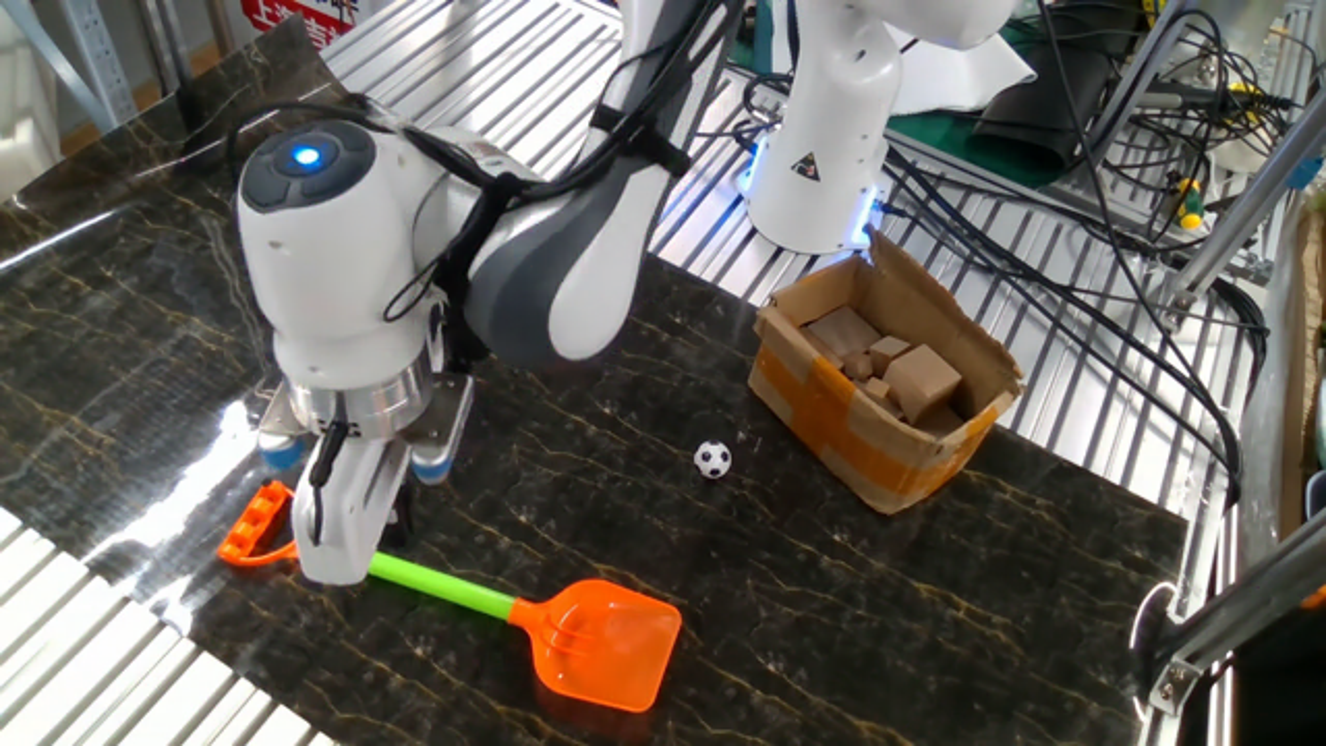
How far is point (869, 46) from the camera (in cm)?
95.4
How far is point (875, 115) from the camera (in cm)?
98.5
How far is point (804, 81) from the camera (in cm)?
98.6
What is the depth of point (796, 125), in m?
1.025
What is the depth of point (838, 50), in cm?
94.2
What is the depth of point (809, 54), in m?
0.962
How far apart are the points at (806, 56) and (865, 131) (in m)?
0.101
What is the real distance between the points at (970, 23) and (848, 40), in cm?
13.9
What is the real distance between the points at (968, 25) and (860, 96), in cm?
14.1
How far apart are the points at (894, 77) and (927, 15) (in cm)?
11.8
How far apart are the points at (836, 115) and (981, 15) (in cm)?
18.5
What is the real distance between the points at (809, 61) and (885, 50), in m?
0.079
